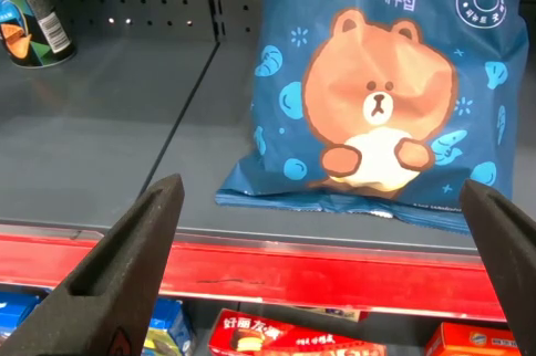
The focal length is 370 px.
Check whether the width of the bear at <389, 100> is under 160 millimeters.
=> Yes
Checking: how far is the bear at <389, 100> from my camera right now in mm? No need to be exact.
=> Estimated at 174 millimeters.
